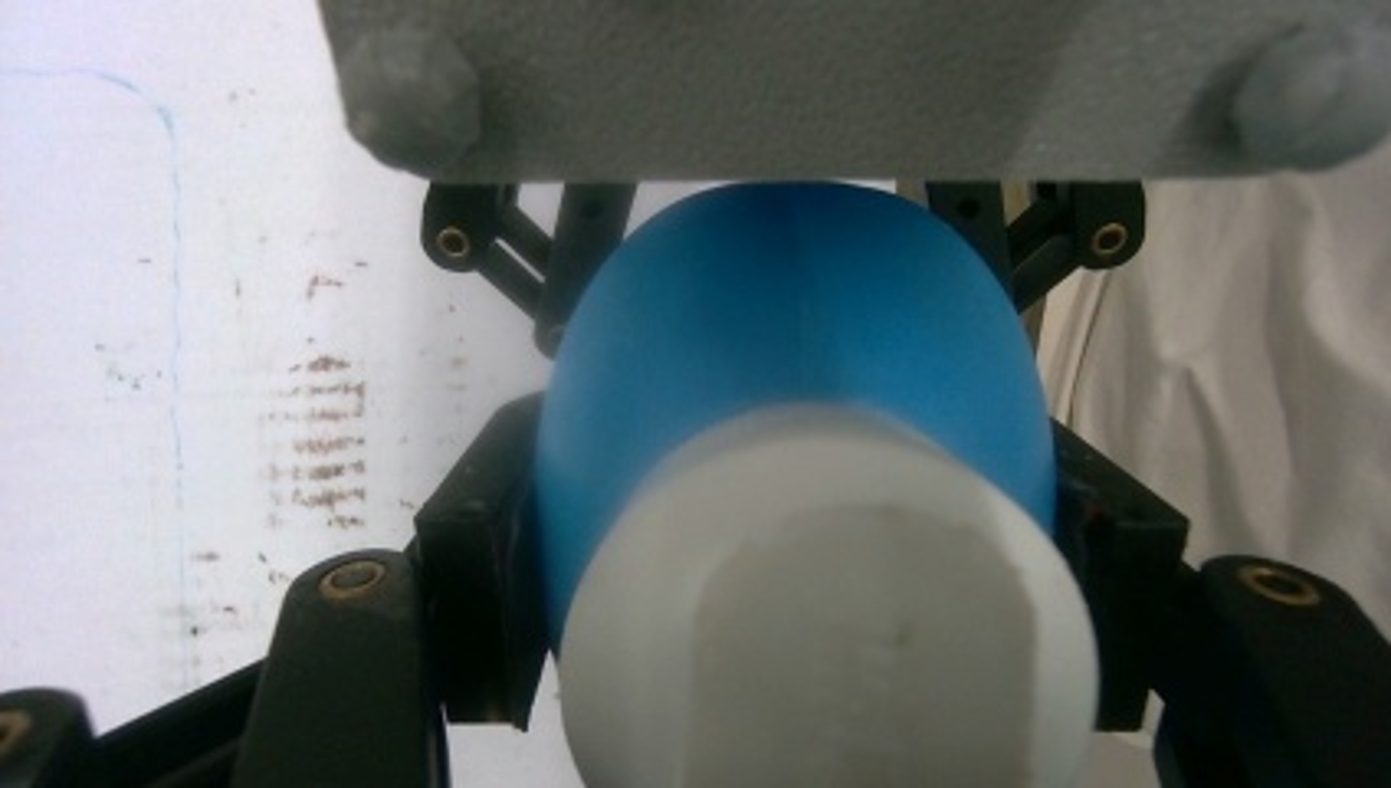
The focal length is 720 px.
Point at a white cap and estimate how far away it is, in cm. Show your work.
Position in the image: (828, 628)
Opposite edges: (575, 597), (1080, 597)
Span in pixels = 1080 - 575 = 505 px
True span ~ 4.1 cm
Distance from the camera = focal length * true span / span in pixels = 720 * 4.1 / 505 = 5.8 cm
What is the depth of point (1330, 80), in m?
0.06
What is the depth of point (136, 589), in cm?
29.4
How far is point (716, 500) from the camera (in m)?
0.06
